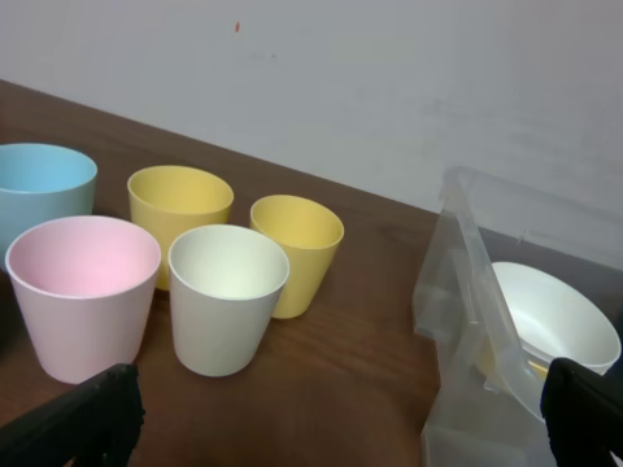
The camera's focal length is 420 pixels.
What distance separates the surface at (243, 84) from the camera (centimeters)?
Approximately 59.5 cm.
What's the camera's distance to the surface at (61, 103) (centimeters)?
Approximately 64.3 cm.
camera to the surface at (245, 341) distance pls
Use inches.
Approximately 10.8 in.
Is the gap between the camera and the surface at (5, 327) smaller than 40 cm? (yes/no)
Yes.
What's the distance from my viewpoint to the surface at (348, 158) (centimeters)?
Approximately 61.5 cm.
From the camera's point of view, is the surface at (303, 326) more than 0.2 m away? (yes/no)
Yes.
